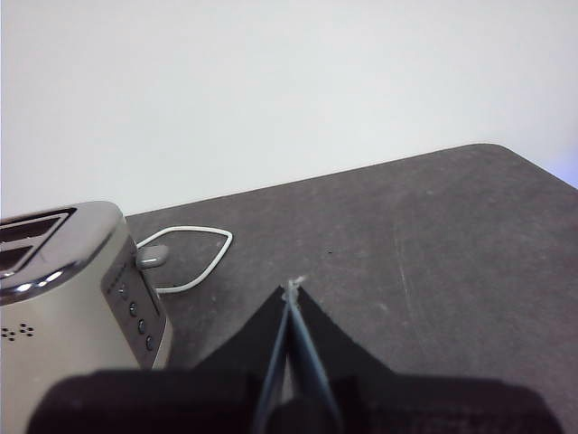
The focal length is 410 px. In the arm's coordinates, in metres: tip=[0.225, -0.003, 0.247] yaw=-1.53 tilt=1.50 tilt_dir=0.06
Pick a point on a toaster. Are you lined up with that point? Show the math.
Toaster: pixel (81, 311)
Spot straight below the gripper: below the image
Error right in the image: about -0.180 m
Error up in the image: about 0.138 m
Image right, in the arm's axes = (cos(yaw), sin(yaw)) = (cos(-1.53), sin(-1.53)) = (0.041, -0.999)
Image up, in the arm's axes = (-sin(yaw), cos(yaw)) = (0.999, 0.041)
Move = error right * image right + error up * image up = -0.180 * (0.041, -0.999) + 0.138 * (0.999, 0.041) = (0.130, 0.185) m
New position = tip + move = (0.225, -0.003) + (0.130, 0.185) = (0.355, 0.182) m
Distance to move = sqrt(0.130^2 + 0.185^2) = 0.226 m
Lined up (within 0.02 m)? 0.226 >= 0.02, so no
